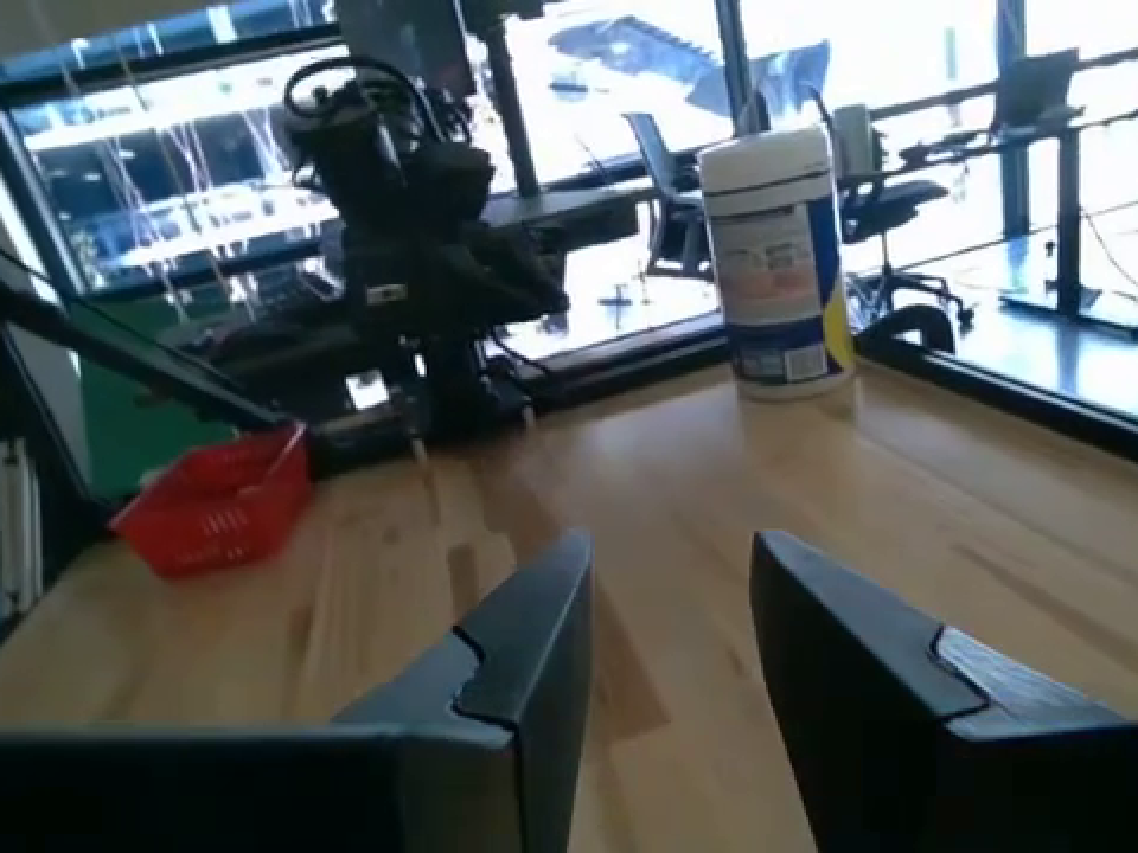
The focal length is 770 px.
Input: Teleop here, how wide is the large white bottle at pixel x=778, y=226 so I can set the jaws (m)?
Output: 0.101 m
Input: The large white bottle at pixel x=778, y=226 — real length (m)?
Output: 0.210 m
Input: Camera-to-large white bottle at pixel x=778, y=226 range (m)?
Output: 0.601 m
